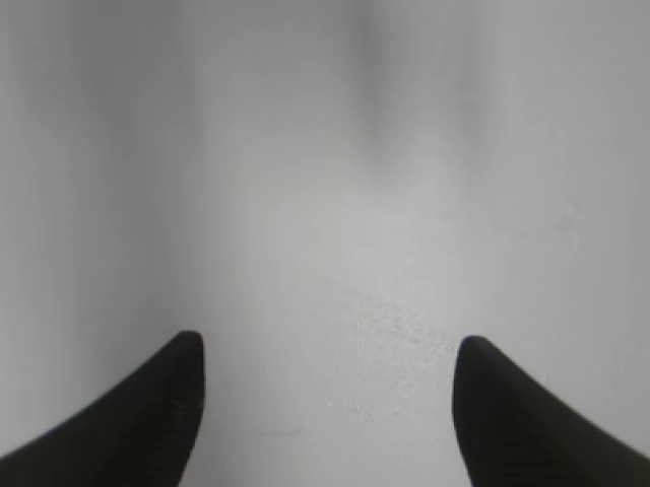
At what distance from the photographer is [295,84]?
8.05 inches

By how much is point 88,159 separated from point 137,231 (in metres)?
0.04

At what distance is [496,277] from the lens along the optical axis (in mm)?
211

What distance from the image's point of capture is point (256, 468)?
0.26 m

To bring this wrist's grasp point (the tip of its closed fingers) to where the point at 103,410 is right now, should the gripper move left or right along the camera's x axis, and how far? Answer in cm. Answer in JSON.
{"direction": "left", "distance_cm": 3.9}

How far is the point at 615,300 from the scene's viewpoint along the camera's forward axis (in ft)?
0.67

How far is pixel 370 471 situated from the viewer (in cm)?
25.0

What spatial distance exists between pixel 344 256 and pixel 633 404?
0.14 metres

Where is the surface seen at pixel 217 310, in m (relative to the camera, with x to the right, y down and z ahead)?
(-0.053, 0.039, 0.238)

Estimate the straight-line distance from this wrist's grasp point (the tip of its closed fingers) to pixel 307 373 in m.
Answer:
0.13

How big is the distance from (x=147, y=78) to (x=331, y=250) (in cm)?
10.7

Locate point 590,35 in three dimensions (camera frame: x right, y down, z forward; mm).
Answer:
(94, -70, 181)

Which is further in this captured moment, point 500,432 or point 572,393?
point 572,393

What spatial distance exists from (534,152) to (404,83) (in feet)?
0.19

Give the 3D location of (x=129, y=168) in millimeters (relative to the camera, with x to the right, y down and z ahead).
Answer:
(-90, -27, 226)

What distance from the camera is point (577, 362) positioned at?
215 mm

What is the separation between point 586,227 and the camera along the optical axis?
0.20 meters

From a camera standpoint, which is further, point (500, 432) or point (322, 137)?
point (322, 137)

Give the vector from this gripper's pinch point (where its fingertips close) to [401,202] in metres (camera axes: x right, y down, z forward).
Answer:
(0.029, -0.044, 0.090)

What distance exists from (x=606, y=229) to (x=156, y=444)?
7.14 inches

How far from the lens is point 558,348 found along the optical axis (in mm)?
215

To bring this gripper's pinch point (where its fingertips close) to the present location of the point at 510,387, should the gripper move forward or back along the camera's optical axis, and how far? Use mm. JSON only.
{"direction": "back", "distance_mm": 27}

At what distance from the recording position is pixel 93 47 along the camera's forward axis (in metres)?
0.21

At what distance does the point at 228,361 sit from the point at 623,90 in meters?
0.20

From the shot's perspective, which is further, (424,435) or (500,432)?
(424,435)
